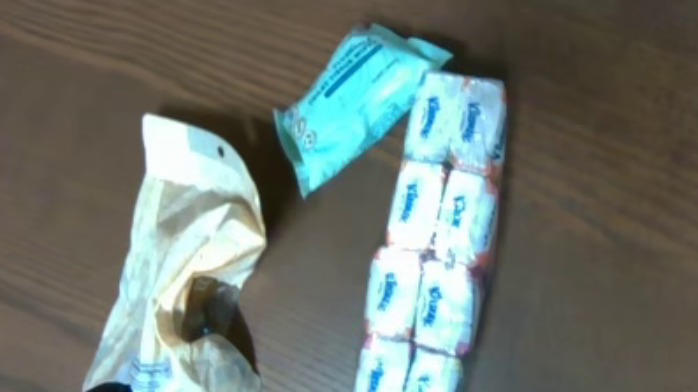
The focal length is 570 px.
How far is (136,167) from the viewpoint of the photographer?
0.452 meters

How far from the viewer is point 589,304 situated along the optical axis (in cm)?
36.9

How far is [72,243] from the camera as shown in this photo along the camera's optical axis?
454mm

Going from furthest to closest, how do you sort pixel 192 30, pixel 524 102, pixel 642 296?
pixel 192 30 → pixel 524 102 → pixel 642 296

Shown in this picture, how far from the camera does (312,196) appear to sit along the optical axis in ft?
1.376

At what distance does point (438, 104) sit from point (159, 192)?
0.727 ft

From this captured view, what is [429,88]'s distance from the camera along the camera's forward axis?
13.30 inches

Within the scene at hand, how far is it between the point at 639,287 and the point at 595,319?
1.44 inches

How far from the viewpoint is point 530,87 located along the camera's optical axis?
397mm

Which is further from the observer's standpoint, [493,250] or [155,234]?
[155,234]

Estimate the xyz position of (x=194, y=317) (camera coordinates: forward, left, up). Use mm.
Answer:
(395, 103, -82)

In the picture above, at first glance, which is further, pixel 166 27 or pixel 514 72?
pixel 166 27

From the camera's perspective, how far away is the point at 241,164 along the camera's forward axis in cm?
37.8

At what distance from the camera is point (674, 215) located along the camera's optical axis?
365 millimetres

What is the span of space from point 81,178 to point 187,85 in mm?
108

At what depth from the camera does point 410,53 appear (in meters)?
0.367

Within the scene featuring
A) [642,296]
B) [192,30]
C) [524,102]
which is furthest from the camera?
[192,30]

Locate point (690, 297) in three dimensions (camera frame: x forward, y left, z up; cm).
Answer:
(35.6, -22.8, -6.8)

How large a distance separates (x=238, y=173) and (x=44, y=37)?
22.7 cm

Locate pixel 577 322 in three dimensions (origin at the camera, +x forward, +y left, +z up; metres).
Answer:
(0.369, -0.155, -0.086)

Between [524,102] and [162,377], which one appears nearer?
[162,377]

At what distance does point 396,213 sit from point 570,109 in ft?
0.506

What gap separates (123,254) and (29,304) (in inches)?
3.33
